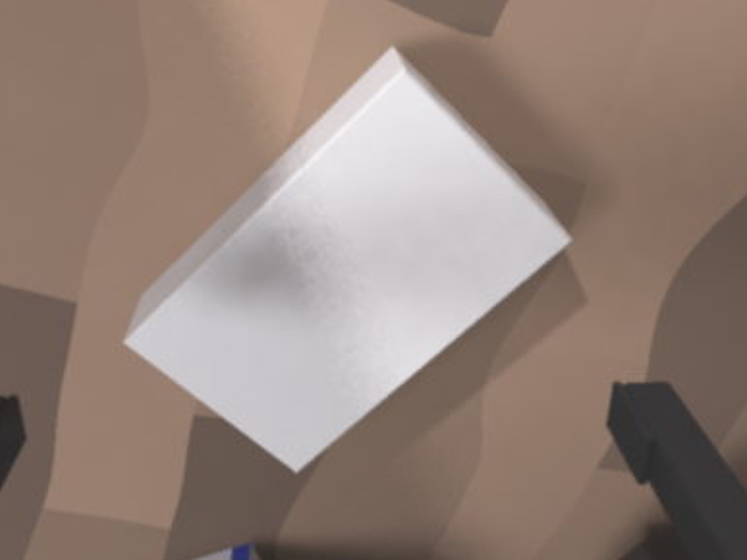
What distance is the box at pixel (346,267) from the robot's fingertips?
Roughly 5.1 centimetres.

